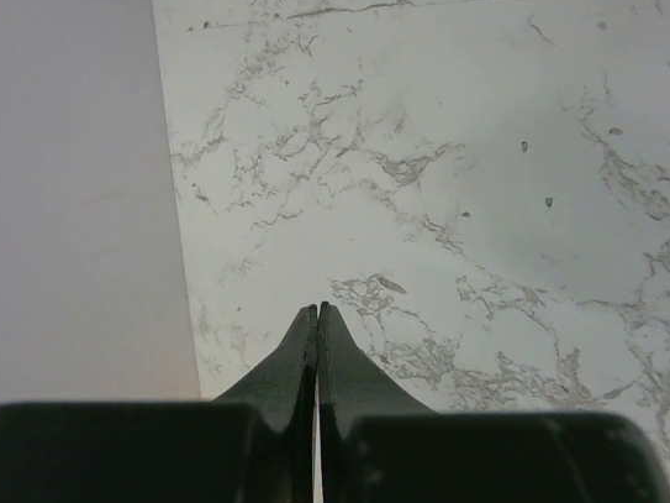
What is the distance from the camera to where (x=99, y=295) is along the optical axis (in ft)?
1.39

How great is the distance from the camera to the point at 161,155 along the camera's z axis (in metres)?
0.43

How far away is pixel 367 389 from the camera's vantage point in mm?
83

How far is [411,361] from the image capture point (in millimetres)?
262

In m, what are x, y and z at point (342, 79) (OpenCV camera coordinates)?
(0.004, -0.088, 0.249)

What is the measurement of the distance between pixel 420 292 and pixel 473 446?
215 millimetres

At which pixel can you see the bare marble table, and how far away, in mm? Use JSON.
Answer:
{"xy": [441, 141], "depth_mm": 214}

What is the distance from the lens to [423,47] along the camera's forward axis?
207 mm

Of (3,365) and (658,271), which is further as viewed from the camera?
(3,365)

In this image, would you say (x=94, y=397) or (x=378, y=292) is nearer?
(x=378, y=292)

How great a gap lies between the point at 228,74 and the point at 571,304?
0.842 ft

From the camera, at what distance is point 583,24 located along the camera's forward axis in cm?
16.0

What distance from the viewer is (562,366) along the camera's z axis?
0.644 feet

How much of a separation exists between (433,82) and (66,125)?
0.30 metres

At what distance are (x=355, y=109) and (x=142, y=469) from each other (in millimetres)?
233

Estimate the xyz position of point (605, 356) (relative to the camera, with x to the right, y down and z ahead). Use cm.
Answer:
(10.1, 3.9, 18.2)

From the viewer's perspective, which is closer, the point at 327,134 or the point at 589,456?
the point at 589,456

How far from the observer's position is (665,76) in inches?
5.78
